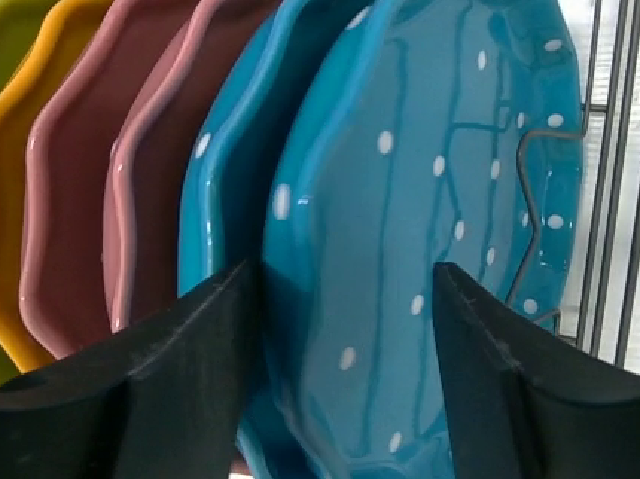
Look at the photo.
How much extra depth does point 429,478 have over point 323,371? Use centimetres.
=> about 4.9 cm
